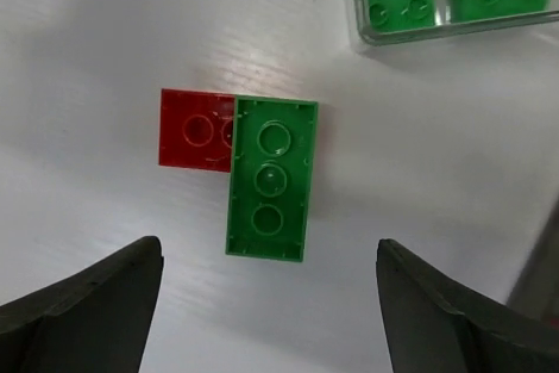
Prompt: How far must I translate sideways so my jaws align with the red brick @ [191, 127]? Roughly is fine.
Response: 3 cm to the left.

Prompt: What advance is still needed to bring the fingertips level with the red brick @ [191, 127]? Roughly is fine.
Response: Roughly 6 cm.

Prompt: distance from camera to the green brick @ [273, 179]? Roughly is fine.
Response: Roughly 18 cm.

